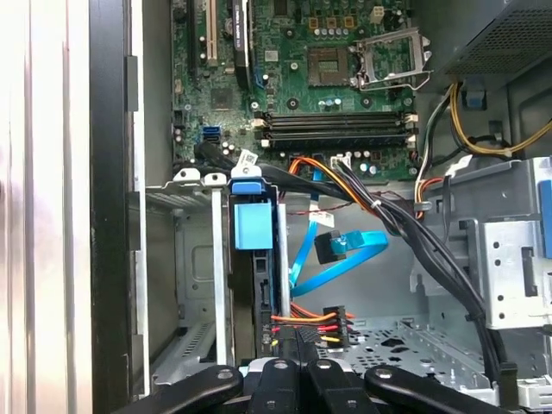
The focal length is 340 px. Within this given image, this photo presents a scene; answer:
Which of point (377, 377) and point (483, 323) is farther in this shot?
point (483, 323)

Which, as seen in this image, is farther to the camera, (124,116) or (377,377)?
(124,116)

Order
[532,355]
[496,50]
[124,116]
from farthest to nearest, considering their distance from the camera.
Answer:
[496,50], [532,355], [124,116]

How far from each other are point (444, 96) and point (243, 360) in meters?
0.329

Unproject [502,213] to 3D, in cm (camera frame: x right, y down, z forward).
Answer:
(15.3, 0.2, 22.7)

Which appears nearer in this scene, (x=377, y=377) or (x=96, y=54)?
(x=377, y=377)

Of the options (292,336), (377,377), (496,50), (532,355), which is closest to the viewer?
(377,377)

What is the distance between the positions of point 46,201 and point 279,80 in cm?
27.1

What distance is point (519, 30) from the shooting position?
253 millimetres

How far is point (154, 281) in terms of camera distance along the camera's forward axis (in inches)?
10.53

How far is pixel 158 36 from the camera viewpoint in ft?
0.991

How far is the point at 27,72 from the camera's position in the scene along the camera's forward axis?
360 millimetres

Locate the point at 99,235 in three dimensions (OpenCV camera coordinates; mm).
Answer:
(-90, 12, 176)

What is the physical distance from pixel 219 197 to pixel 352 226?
0.196 meters

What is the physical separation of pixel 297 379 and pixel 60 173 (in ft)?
1.146

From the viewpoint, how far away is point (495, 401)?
0.185 metres

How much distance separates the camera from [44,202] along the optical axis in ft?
1.150

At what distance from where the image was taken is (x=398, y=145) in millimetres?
345

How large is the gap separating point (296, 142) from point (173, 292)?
0.183 m

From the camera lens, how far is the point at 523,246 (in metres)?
0.195

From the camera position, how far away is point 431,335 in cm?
31.7

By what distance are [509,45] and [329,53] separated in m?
0.156

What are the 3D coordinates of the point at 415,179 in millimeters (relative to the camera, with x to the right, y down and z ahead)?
(143, -32, 346)
